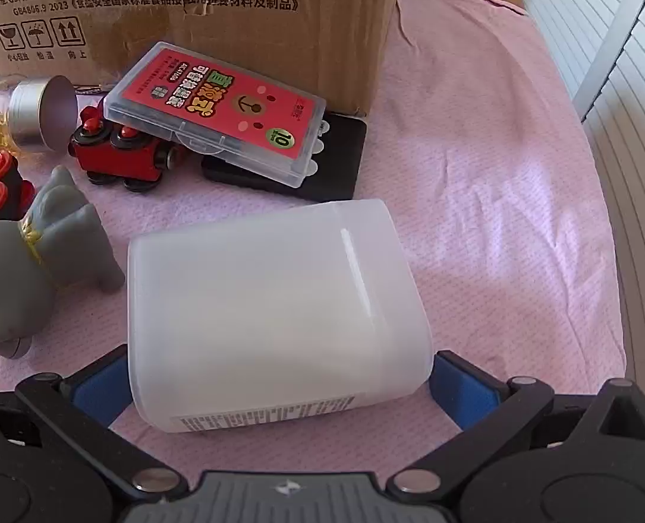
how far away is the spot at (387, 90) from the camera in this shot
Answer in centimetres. Around 23.8 cm.
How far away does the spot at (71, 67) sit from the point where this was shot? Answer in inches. Its depth is about 8.1 in.
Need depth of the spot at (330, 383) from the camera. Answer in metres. Around 0.115 m.
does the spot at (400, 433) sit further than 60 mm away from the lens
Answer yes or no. Yes
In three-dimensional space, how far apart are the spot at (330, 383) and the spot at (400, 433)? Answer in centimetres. approx 4.5 cm
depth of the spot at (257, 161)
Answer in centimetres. About 16.8 cm from the camera.
